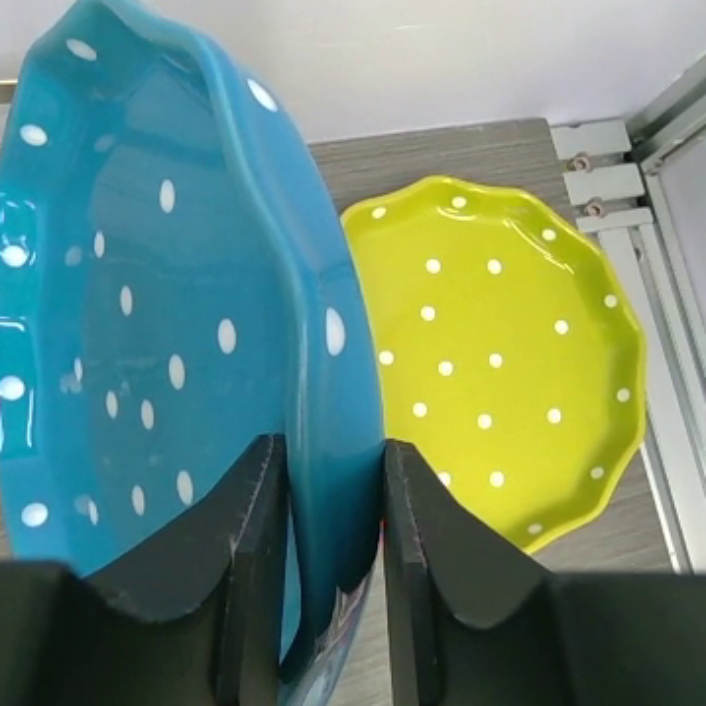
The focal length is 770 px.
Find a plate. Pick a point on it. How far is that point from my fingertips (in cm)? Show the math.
Where the fingertips would meet: pixel (336, 456), depth ~ 14.9 cm
Plate: pixel (508, 333), depth ~ 40.9 cm
Forward = object depth - fingertip depth = 40.9 - 14.9 = 26.0 cm
Right of the fingertips ~ 8.6 cm
Down from the fingertips ~ -3.4 cm
Distance = sqrt(forward**2 + right**2 + down**2) = sqrt(26.0**2 + 8.6**2 + (-3.4)**2) = 27.6 cm
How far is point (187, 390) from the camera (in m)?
0.213
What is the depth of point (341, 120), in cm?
40.0
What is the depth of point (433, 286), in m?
0.404
